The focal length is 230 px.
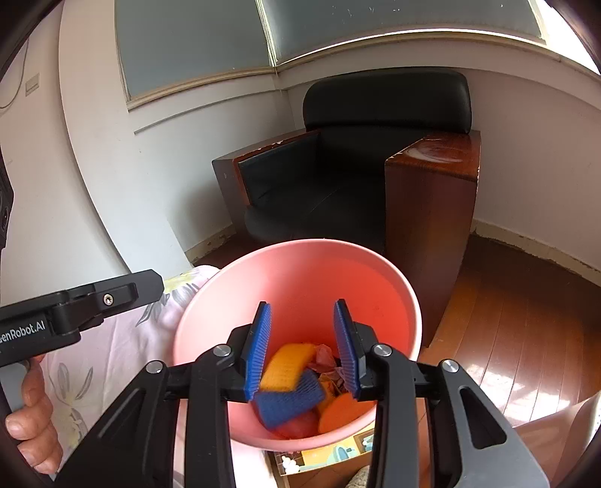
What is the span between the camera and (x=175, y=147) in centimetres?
100.5

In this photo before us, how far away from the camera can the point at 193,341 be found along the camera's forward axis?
0.20 metres

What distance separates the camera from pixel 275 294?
0.985 feet

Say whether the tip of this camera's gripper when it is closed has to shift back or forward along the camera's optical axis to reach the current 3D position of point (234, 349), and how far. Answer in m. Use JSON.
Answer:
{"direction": "back", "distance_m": 0.051}

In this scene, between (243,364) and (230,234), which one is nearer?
(243,364)

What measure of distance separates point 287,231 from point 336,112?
65.0 cm

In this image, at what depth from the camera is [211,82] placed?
3.135 feet

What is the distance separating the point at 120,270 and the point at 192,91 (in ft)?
3.25

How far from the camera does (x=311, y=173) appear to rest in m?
0.99

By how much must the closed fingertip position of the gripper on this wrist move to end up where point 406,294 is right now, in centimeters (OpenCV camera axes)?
(8.9, 0.4, 5.2)

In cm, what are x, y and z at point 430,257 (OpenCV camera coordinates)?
(26.7, 2.1, 42.7)

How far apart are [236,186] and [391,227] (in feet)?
1.92

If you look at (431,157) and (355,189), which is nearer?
(431,157)

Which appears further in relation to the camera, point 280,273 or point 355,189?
point 355,189

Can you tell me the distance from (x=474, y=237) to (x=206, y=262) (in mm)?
1456

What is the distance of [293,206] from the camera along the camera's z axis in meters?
0.76

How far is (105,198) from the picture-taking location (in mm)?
669

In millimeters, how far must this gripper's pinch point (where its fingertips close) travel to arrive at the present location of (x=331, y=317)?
199

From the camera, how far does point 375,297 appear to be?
24.4 centimetres

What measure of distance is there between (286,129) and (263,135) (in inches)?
7.89

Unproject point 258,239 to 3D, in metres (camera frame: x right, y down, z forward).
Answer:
(-0.147, -0.029, 0.791)

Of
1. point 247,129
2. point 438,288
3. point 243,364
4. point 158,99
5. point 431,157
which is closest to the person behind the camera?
point 243,364

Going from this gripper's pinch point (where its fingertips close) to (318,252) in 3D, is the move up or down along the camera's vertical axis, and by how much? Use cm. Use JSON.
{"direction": "up", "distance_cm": 3.1}

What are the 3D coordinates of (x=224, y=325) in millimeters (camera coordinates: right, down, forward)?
(-91, 92, 253)

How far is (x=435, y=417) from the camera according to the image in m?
0.05

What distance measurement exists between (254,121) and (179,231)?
809mm

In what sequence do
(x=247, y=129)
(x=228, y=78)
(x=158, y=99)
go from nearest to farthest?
(x=158, y=99) → (x=228, y=78) → (x=247, y=129)
